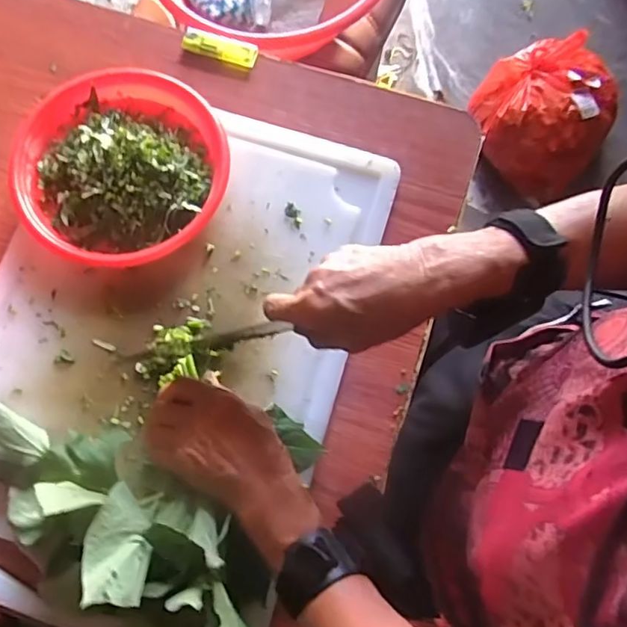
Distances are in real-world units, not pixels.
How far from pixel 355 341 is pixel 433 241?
0.09m

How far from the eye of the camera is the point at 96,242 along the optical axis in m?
0.51

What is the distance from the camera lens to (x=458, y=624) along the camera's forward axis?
1.293ft

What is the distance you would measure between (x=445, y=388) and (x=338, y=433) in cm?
10.2

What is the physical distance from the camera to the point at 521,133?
1102mm

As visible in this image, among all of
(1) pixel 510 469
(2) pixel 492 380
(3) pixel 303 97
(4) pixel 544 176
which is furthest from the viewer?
(4) pixel 544 176

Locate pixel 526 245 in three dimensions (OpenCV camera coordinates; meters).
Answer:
(0.135, -0.044, 0.372)

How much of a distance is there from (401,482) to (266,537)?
109 millimetres

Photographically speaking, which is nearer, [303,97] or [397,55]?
[303,97]

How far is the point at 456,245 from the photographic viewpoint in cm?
38.1

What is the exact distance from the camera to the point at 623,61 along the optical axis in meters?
1.39

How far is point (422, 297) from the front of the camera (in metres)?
0.37

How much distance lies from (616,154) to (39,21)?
47.53 inches

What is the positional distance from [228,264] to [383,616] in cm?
31.6

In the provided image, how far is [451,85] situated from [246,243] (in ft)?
3.17

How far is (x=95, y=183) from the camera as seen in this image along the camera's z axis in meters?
0.49

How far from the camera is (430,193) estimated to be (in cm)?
58.3

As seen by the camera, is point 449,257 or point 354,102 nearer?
point 449,257

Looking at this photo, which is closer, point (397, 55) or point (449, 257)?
point (449, 257)

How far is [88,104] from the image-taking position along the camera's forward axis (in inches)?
21.61

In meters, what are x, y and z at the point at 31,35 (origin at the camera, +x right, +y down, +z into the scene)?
(-0.312, -0.307, 0.589)

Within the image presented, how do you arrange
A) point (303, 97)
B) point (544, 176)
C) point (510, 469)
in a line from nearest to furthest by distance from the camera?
point (510, 469), point (303, 97), point (544, 176)

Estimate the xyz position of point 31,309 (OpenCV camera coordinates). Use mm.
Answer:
(-261, -4, 490)
